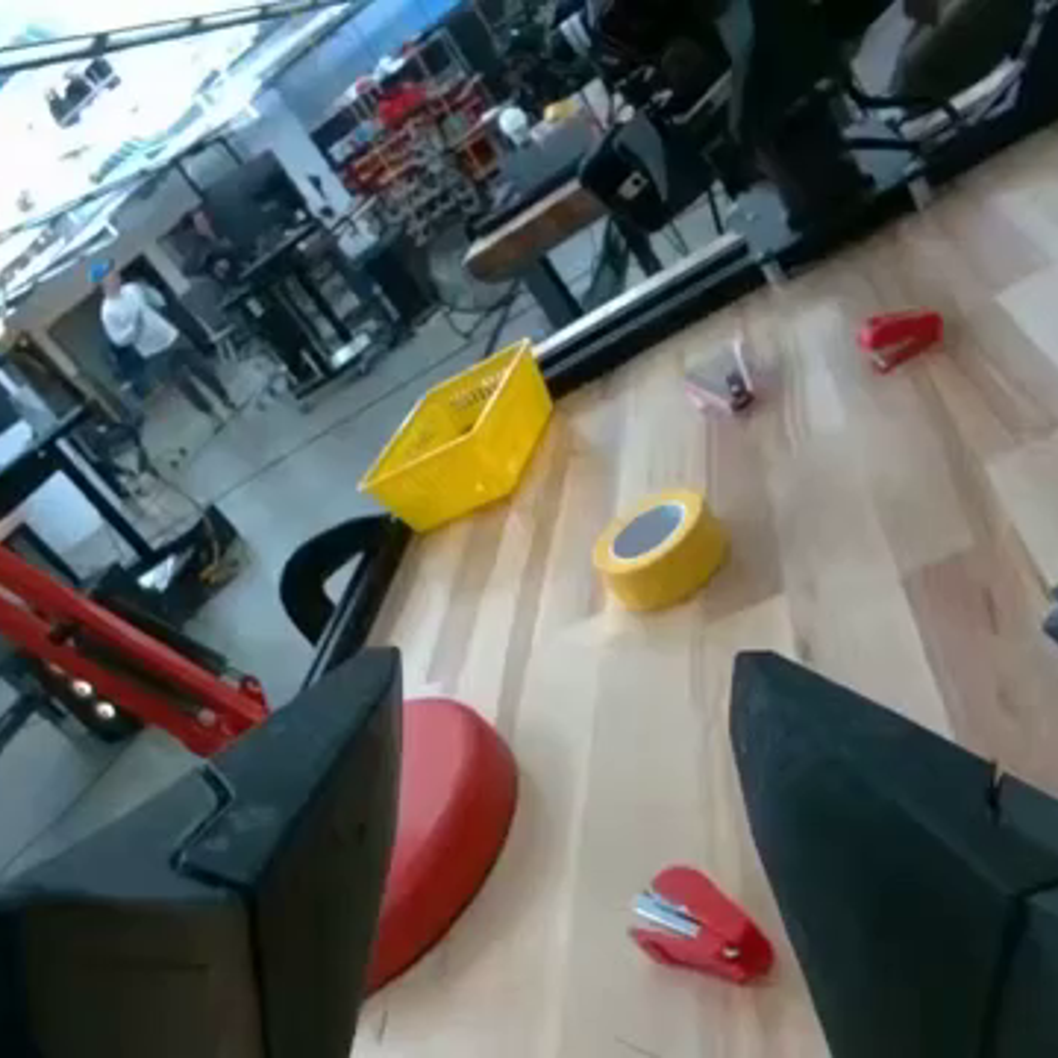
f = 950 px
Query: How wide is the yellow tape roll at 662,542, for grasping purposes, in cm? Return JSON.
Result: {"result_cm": 5.7}
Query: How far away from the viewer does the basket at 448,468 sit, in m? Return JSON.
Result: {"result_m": 0.670}
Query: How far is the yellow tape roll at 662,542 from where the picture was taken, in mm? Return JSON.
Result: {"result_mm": 442}
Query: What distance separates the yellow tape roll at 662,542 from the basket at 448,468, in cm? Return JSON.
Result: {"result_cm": 26.0}
